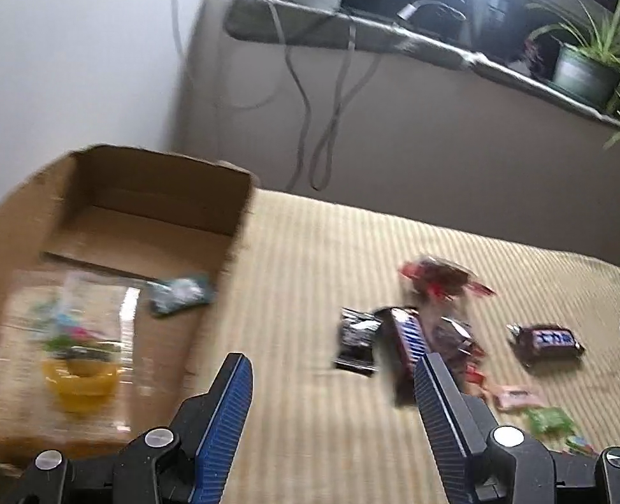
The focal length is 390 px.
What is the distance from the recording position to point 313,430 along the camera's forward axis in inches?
8.07

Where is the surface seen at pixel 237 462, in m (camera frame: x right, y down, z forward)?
(-0.039, 0.108, 0.180)

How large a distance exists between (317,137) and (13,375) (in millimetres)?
632

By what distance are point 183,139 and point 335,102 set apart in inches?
11.53

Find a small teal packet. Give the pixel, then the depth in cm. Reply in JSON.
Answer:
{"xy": [180, 294], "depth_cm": 25.8}

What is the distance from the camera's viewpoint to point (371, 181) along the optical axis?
0.729 m

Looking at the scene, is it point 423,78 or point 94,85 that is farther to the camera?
point 423,78

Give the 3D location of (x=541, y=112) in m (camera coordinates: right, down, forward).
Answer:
(0.440, -0.272, 0.623)

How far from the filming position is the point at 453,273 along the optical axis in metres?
0.306

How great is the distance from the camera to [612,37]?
559mm

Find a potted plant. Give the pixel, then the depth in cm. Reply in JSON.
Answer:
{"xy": [591, 67], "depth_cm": 59.2}

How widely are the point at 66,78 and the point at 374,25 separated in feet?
1.597

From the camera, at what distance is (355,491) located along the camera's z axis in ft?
0.582

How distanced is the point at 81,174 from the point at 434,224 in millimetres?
657

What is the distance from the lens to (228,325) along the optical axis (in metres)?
0.256

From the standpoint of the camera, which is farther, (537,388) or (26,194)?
(537,388)

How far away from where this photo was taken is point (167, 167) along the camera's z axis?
30.7 centimetres

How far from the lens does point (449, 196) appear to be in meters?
0.737

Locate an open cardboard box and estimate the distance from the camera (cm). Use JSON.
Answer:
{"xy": [151, 176], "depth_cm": 31.1}

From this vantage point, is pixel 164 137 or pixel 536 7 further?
pixel 536 7

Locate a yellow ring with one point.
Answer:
[78, 354]
